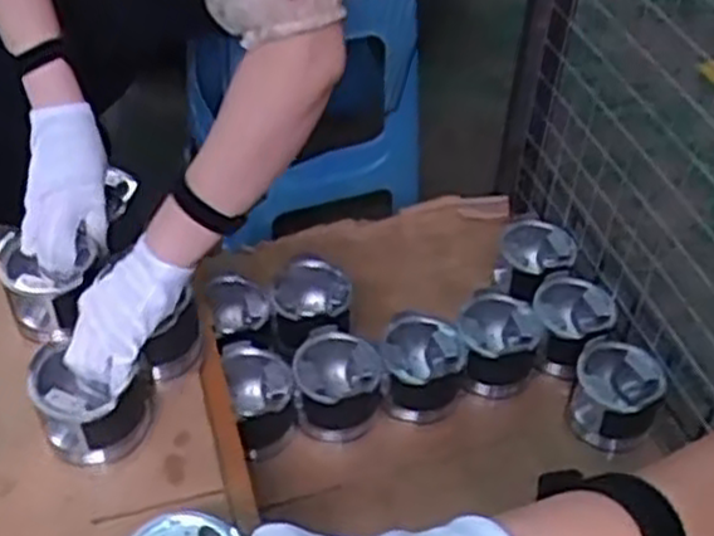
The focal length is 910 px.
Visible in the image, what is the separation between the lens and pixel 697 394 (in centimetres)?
97.2

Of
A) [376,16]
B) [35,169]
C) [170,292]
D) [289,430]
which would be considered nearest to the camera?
[170,292]

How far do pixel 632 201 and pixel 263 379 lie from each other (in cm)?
45.5

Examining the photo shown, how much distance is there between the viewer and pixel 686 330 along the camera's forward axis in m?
0.963

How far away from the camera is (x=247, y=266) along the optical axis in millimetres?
1229

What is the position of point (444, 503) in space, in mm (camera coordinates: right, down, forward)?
(96, 259, 999)

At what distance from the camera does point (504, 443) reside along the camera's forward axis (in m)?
1.027

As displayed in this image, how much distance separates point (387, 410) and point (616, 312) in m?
0.289

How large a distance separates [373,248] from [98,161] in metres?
0.406

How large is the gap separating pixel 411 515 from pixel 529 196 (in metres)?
0.469

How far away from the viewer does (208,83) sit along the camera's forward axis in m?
1.396

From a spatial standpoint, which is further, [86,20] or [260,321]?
[86,20]

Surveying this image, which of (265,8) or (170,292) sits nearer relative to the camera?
(265,8)

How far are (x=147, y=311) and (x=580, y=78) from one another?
57.0cm

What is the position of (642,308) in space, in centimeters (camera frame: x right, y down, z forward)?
(32.7, 4.7, 103.5)

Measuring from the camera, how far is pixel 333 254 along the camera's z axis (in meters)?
1.214

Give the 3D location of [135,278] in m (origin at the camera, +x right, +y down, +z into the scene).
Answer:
(-0.203, 0.010, 0.836)

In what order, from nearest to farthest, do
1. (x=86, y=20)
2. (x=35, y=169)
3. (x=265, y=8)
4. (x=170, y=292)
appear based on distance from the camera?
(x=265, y=8)
(x=170, y=292)
(x=35, y=169)
(x=86, y=20)

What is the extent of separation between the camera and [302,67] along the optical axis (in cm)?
74.7

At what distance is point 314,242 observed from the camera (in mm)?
1236

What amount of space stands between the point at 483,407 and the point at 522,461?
0.075m

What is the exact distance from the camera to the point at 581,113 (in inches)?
42.17
